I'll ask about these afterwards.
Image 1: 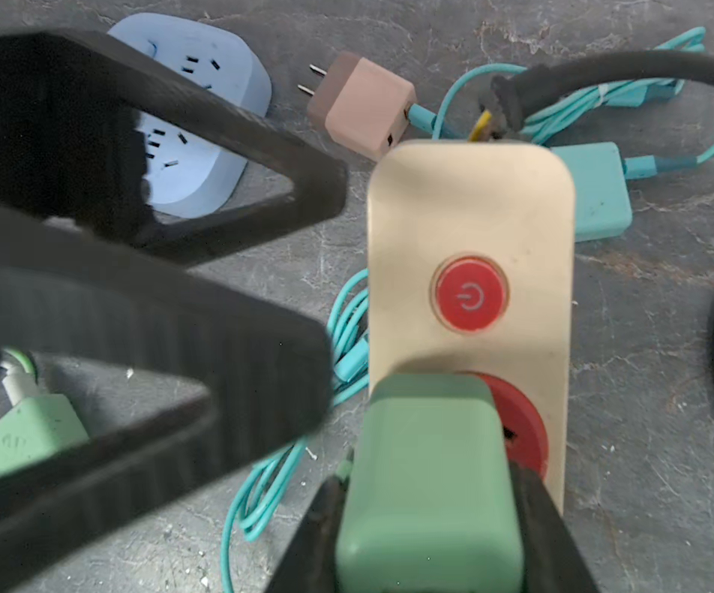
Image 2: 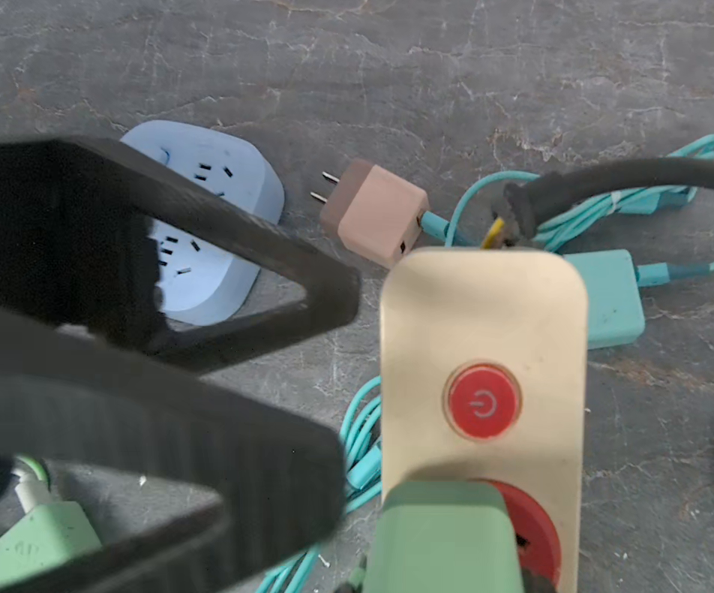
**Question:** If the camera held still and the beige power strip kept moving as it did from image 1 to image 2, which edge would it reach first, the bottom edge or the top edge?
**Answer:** The bottom edge

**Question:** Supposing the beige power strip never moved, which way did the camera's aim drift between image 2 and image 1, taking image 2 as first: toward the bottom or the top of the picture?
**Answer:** The bottom

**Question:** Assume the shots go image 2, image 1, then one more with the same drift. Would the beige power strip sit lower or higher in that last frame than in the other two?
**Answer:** Higher

